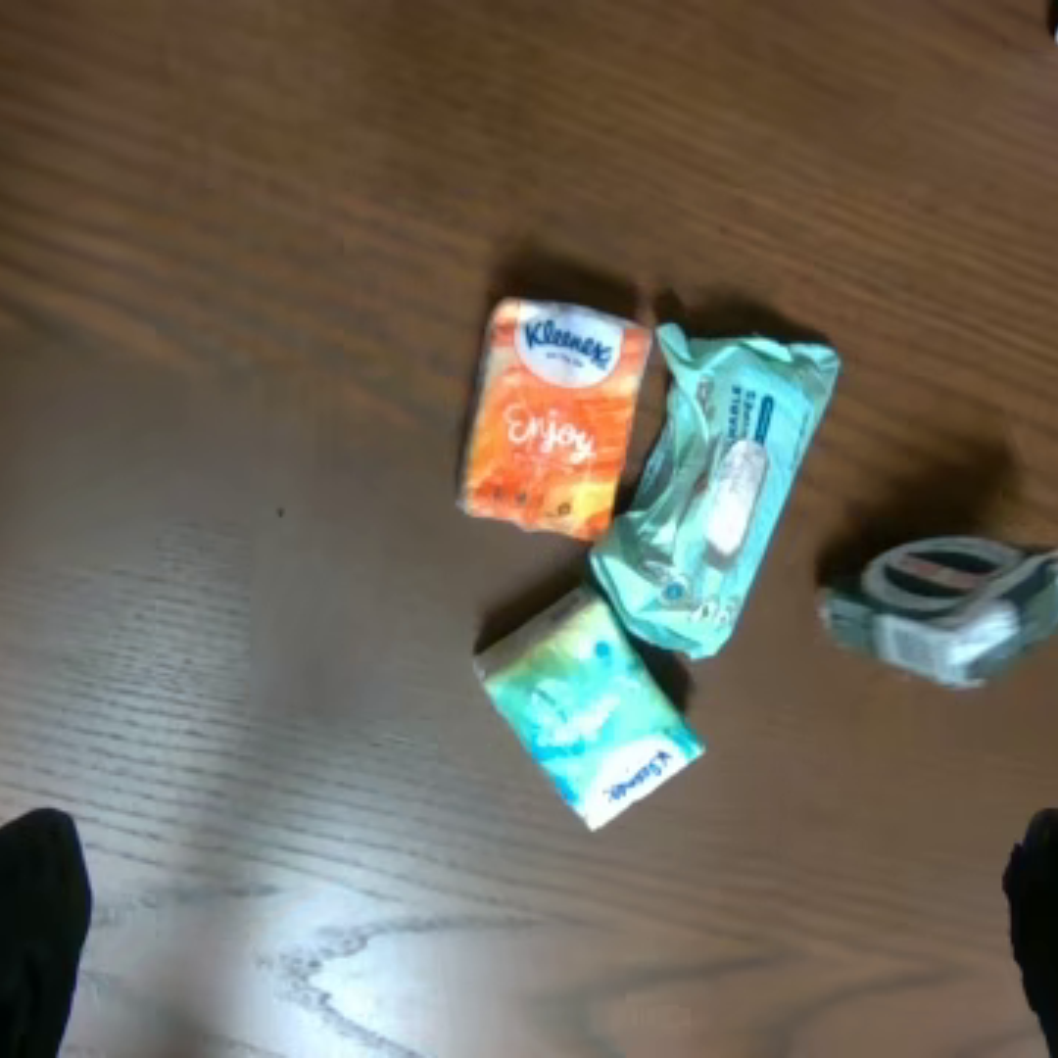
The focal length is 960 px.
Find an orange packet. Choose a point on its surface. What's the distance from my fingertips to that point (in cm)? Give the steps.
Where the fingertips would meet: pixel (528, 869), depth ≈ 9.5 cm
Orange packet: pixel (568, 354), depth ≈ 31.3 cm
Forward = object depth − fingertip depth = 31.3 − 9.5 = 21.8 cm
Right of the fingertips ≈ 1.1 cm
Down from the fingertips ≈ -9.2 cm
Straight-line distance = √(forward² + right² + down²) = √(21.8² + 1.1² + (-9.2)²) = 23.7 cm
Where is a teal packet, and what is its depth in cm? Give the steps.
Pixel: (680, 553)
Opposite edges: (651, 641), (751, 340)
Apparent span = √((751 − 651)² + (641 − 340)²) = 317 px
Actual span ≈ 10.9 cm
Depth = focal length × actual span ÷ apparent span = 960 × 10.9 ÷ 317 = 33.0 cm
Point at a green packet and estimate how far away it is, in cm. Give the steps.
Pixel: (601, 730)
Opposite edges: (529, 624), (645, 794)
Apparent span = √((645 − 529)² + (794 − 624)²) = 206 px
Actual span ≈ 7.5 cm
Depth = focal length × actual span ÷ apparent span = 960 × 7.5 ÷ 206 = 35.0 cm
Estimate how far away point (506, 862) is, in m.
0.376
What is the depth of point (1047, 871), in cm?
8.6
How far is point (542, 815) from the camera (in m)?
0.375
